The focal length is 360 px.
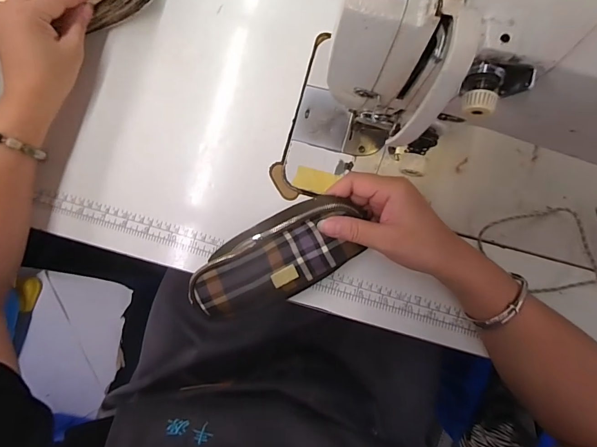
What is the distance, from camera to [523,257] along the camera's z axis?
1.246 ft

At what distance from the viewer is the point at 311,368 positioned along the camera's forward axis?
1.553ft

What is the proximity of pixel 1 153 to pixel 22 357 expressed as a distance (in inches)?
22.06

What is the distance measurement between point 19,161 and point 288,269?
279mm

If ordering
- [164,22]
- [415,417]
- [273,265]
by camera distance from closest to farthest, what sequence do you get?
[273,265] < [164,22] < [415,417]

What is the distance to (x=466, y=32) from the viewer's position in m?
0.14

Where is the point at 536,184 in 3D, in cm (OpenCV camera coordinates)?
(24.5, -4.2, 38.7)

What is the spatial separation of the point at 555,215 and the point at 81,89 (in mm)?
521

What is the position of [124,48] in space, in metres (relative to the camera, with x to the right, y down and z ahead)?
(-0.197, -0.197, 0.382)

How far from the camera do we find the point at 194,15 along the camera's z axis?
0.39 meters

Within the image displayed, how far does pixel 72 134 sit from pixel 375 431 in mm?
496

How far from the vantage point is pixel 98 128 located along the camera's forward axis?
37.8 cm

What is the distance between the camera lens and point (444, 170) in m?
0.39

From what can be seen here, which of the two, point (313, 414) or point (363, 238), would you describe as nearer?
point (363, 238)

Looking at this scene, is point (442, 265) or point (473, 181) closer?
point (442, 265)

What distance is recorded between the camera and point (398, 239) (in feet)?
1.01

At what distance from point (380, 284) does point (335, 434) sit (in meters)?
0.15

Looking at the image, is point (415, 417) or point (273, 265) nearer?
point (273, 265)

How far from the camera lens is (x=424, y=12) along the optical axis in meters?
0.17

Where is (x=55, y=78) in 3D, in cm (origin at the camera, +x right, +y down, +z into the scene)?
(-24.3, -14.5, 33.5)

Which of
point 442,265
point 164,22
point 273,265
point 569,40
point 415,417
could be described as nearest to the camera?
point 569,40

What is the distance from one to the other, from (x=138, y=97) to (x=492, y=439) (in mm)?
799

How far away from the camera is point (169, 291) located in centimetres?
46.1
